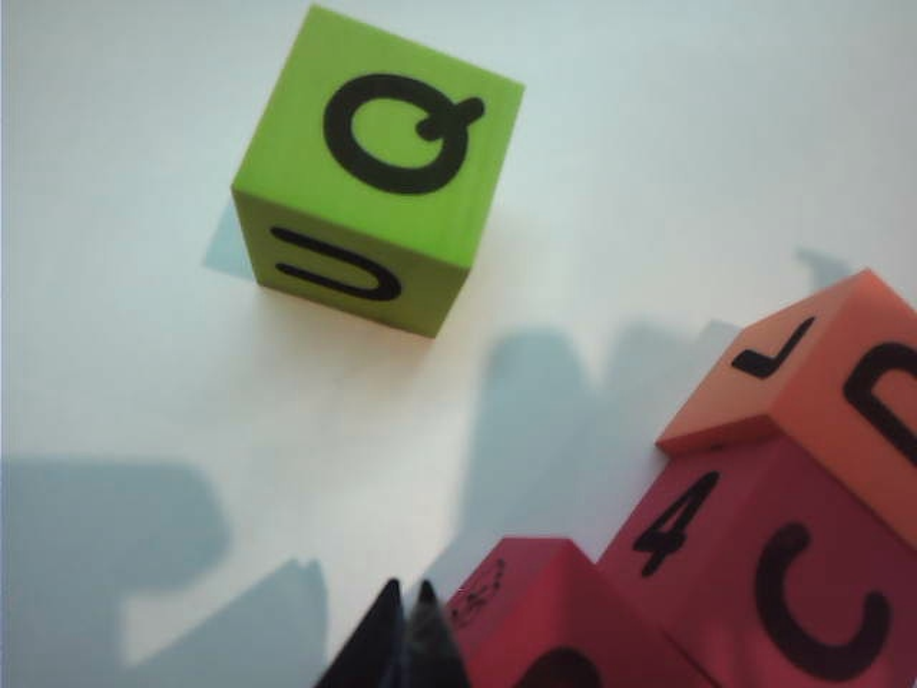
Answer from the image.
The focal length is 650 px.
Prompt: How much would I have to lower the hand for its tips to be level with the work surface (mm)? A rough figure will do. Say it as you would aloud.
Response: seventy-four millimetres

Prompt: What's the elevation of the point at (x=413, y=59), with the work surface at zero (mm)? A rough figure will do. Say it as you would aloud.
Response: fifty millimetres

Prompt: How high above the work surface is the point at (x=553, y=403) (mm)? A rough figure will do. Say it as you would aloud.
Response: zero millimetres

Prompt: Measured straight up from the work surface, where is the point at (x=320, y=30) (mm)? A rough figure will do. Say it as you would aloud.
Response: fifty millimetres

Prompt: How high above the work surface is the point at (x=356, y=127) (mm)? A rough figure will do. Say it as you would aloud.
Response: fifty millimetres

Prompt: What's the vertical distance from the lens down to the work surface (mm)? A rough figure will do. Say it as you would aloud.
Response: one hundred seventy-five millimetres

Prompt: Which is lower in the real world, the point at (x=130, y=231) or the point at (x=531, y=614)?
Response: the point at (x=130, y=231)

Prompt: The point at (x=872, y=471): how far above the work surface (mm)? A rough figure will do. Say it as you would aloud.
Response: fifty millimetres

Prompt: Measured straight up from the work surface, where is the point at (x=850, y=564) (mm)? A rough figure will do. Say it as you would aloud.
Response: fifty millimetres

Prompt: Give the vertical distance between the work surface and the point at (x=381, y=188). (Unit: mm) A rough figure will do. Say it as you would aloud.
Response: fifty millimetres

